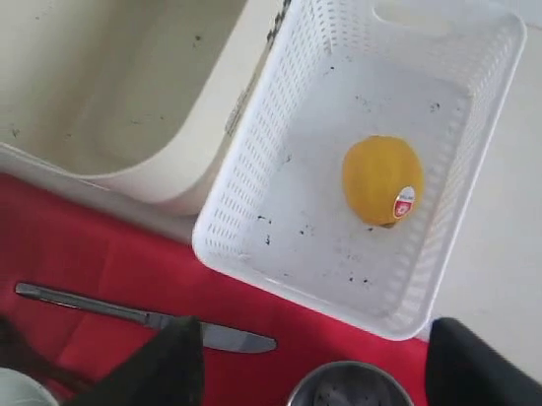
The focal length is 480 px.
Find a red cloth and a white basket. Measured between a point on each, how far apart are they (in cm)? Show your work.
Red cloth: pixel (57, 243), depth ≈ 38.6 cm
White basket: pixel (417, 71), depth ≈ 39.0 cm
Gap in the image plane ≈ 31.6 cm
Depth gap = 39.0 - 38.6 = 0.4 cm
Total distance = √(gap in the image plane² + depth gap²) = √(31.6² + 0.4²) = 31.6 cm
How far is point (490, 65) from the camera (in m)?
0.341
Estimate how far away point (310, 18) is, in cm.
34.8
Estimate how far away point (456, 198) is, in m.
0.295
